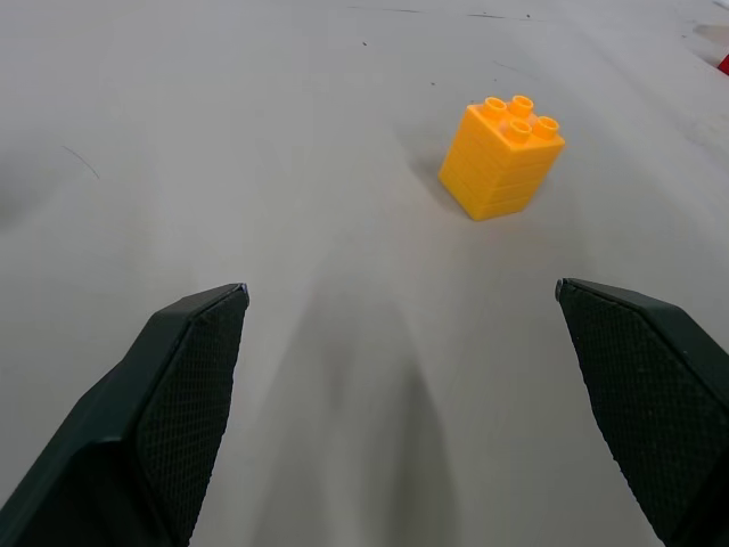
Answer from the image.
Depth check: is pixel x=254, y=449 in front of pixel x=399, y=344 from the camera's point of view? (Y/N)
Y.
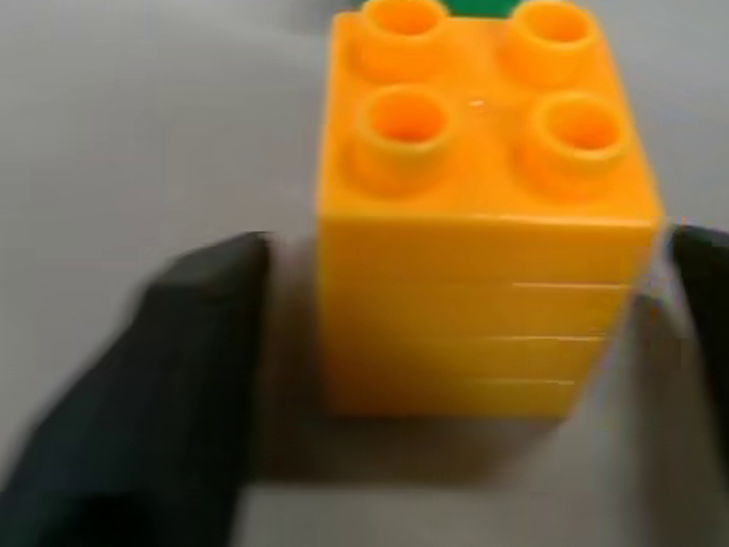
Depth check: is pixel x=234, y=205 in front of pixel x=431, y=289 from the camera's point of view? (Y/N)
N.
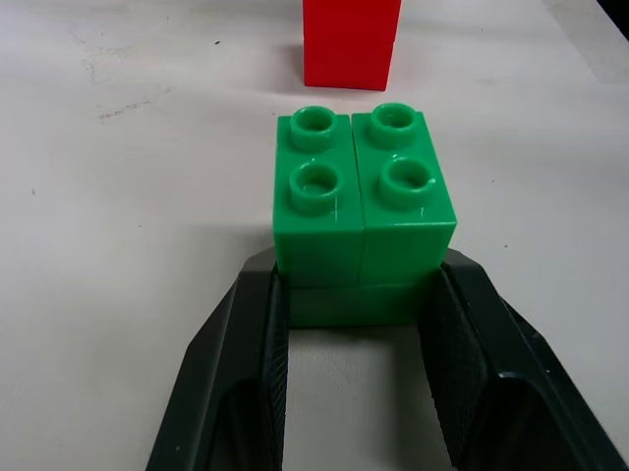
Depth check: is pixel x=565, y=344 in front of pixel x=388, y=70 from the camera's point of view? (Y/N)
Y.
